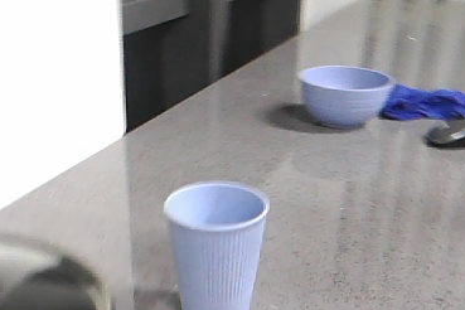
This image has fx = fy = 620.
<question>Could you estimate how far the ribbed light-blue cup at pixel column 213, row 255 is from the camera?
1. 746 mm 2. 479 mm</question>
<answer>2</answer>
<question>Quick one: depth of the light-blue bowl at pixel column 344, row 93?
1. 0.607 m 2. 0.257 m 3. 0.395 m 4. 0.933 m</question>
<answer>4</answer>
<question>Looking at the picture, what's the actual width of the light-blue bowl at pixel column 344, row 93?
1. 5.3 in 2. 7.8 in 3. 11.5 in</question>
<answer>1</answer>
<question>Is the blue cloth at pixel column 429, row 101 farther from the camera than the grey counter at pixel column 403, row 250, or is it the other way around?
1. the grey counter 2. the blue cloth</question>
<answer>2</answer>
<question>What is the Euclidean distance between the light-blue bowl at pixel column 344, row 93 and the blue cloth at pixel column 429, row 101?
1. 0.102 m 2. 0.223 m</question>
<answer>2</answer>
